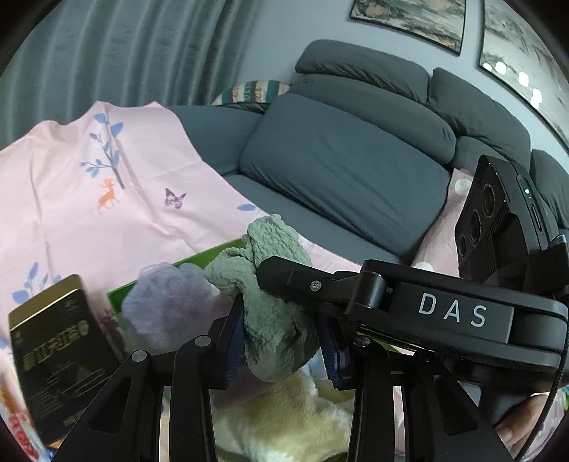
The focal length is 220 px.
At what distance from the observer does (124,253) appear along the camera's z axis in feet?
1.007

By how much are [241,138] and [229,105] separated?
24.1 centimetres

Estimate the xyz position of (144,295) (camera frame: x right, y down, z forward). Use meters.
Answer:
(-0.131, 0.049, 0.175)

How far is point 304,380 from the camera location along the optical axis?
0.482 ft

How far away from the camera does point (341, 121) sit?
62.5cm

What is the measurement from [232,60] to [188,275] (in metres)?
1.332

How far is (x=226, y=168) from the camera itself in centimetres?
73.0

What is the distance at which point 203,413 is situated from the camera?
0.151ft

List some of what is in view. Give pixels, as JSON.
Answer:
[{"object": "curtain", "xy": [117, 53]}]

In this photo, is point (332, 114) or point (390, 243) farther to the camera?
point (332, 114)

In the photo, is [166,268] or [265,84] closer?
[166,268]

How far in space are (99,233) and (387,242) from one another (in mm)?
699

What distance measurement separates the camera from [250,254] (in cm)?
13.1

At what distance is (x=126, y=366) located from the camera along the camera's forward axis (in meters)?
0.057

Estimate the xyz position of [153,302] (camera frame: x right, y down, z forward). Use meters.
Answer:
(-0.117, 0.053, 0.170)

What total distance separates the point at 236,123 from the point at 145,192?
0.474 metres

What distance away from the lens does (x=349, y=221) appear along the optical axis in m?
0.599

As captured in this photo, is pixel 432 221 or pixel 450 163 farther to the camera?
pixel 450 163
